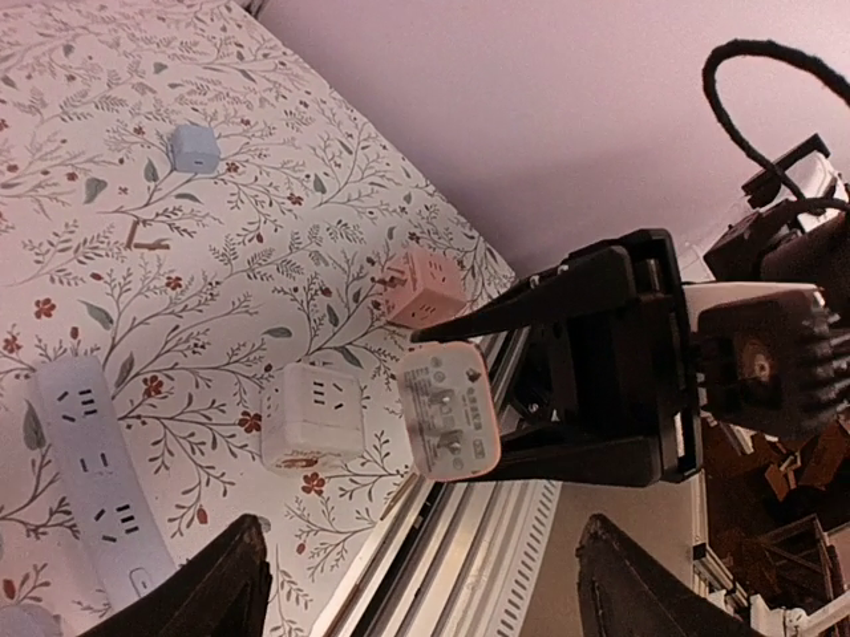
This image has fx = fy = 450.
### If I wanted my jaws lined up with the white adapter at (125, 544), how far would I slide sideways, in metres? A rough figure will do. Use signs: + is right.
-0.16

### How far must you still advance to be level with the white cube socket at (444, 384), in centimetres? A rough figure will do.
5

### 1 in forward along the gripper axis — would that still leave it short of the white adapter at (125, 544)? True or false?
True

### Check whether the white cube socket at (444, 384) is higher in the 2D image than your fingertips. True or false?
True

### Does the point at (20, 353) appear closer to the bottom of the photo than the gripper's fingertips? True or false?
False

